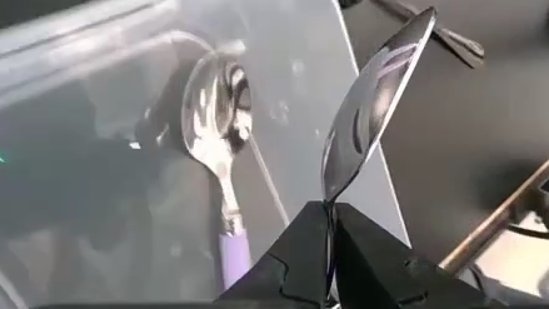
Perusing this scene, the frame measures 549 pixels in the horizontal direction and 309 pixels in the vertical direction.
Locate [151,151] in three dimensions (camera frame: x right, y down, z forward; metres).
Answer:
(-0.056, -0.001, 0.190)

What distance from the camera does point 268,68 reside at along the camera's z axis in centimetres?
21.4

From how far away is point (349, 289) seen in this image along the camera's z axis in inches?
3.27

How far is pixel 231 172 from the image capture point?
8.37 inches

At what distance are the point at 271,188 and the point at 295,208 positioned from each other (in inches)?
0.86

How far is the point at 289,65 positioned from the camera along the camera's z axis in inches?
8.67

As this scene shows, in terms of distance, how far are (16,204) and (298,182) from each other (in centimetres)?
13.7

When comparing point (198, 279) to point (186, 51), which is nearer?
point (186, 51)

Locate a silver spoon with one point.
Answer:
[370,106]

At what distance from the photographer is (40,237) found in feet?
0.561

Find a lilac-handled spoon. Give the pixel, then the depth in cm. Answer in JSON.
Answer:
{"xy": [223, 157], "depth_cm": 20.2}

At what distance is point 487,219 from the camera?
34.9 centimetres

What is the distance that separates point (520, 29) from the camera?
339 mm

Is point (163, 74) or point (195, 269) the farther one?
point (195, 269)

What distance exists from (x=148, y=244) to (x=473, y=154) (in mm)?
266

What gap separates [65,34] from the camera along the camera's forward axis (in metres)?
0.164

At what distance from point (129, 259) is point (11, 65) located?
9.6 centimetres

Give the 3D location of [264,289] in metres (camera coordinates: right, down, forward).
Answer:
(-0.001, 0.020, 0.061)

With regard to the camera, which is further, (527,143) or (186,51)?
(527,143)
